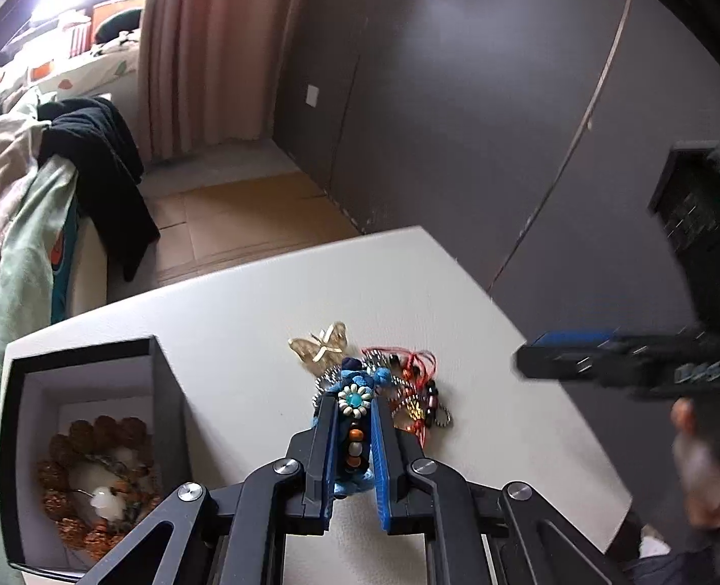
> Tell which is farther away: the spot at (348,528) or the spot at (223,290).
spot at (223,290)
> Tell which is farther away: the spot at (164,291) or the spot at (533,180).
spot at (533,180)
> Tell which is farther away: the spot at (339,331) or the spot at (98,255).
spot at (98,255)
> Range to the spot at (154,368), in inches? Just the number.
4.5
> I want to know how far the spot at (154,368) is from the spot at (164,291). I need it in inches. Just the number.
4.6
